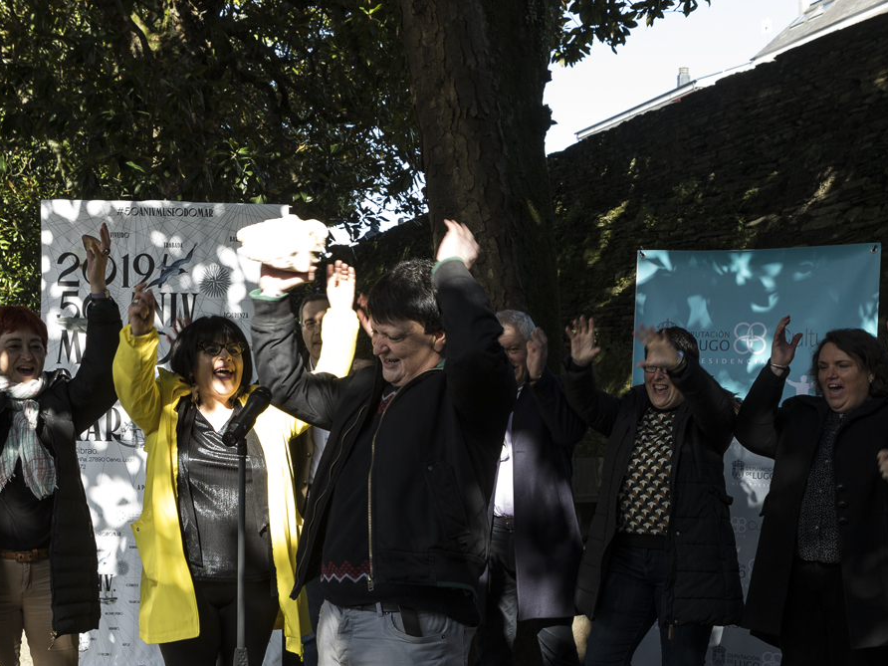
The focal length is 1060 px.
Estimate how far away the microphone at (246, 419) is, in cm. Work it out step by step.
Edge pixels: (267, 387), (224, 444)
True size across the line of sight ≈ 21.5 cm
Size in pixels = √((267 − 224)² + (444 − 387)²) = 71 px
Depth = focal length × true size / size in pixels = 1060 × 21.5 / 71 = 321.0 cm
